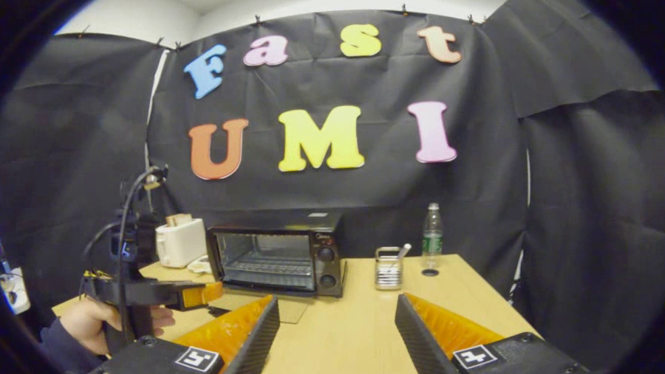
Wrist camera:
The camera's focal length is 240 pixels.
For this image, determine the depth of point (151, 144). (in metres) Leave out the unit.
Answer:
1.003
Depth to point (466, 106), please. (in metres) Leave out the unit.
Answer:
0.855
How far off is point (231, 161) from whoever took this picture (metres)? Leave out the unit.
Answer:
1.000
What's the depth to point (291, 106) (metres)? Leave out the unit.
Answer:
1.006
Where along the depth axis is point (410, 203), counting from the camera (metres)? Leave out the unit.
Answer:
0.902
